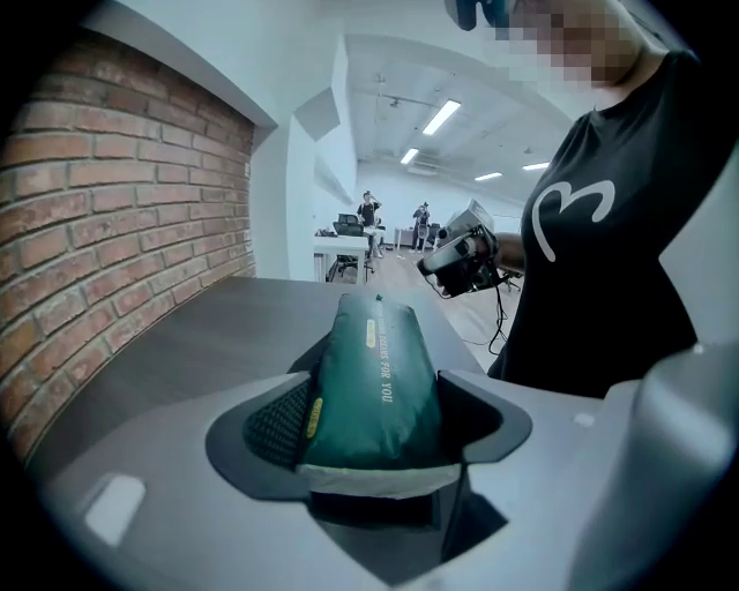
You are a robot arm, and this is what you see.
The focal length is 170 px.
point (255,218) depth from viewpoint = 70.6 cm.
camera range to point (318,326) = 39.8 cm.
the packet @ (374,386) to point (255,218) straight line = 92.5 cm.
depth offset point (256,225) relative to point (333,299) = 19.2 cm.
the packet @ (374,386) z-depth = 8.4 cm.
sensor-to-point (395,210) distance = 509.9 cm.
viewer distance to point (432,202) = 501.5 cm.
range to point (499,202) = 469.4 cm.
